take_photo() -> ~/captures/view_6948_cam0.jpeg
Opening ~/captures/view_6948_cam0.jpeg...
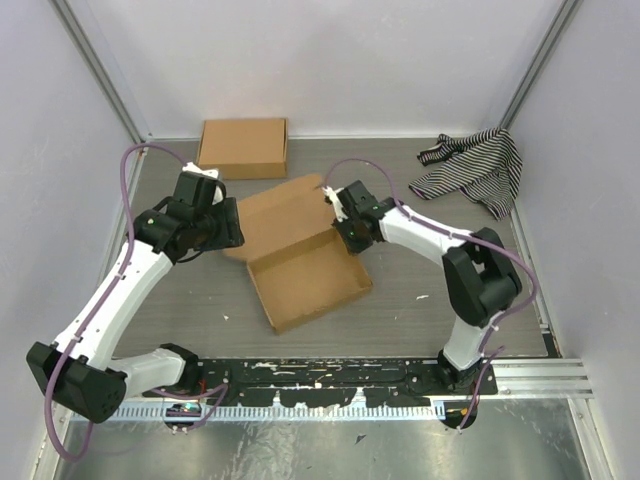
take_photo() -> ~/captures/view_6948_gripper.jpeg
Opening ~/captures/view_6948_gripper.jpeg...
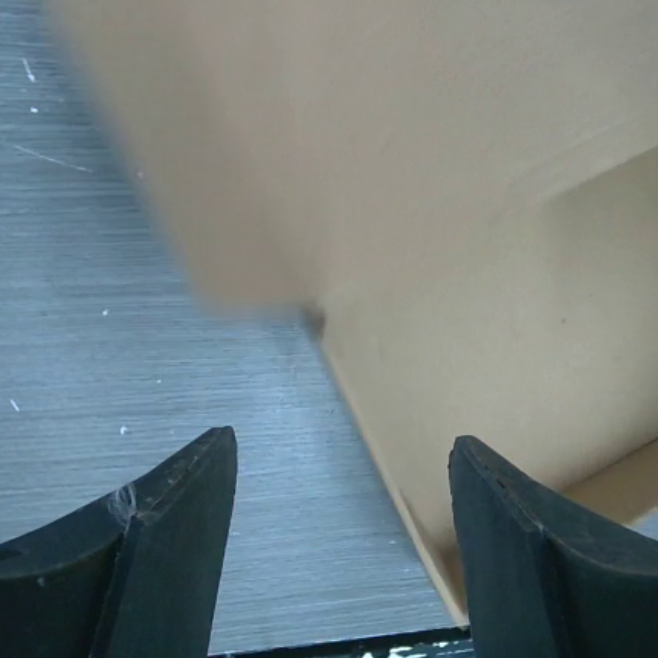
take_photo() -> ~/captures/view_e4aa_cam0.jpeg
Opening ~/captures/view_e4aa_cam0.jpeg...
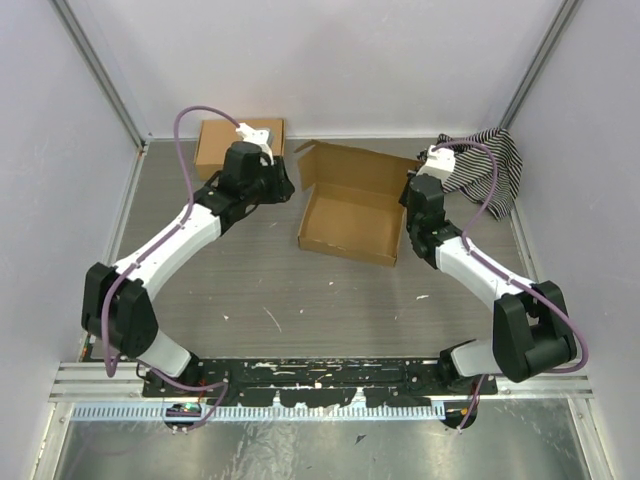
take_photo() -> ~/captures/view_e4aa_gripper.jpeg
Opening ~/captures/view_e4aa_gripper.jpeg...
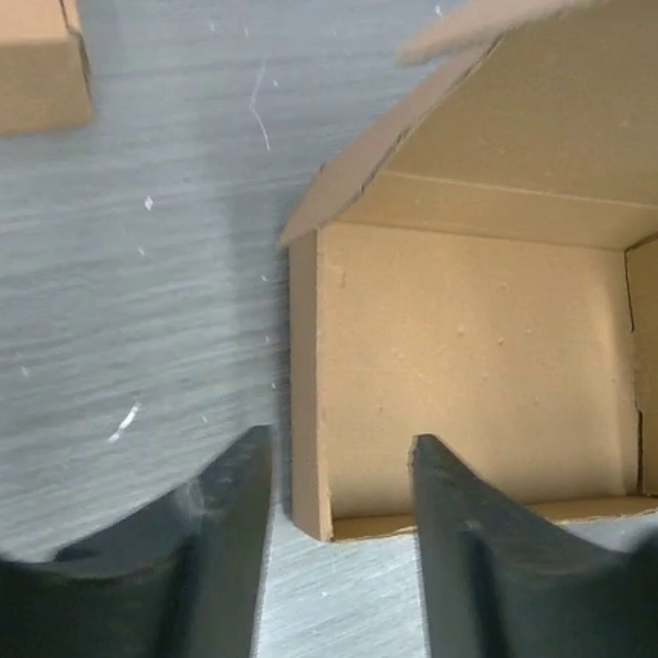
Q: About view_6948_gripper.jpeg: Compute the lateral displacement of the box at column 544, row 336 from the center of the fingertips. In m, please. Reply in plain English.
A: The horizontal offset in the image from the tool tip to the box at column 544, row 336 is 0.121 m to the right.
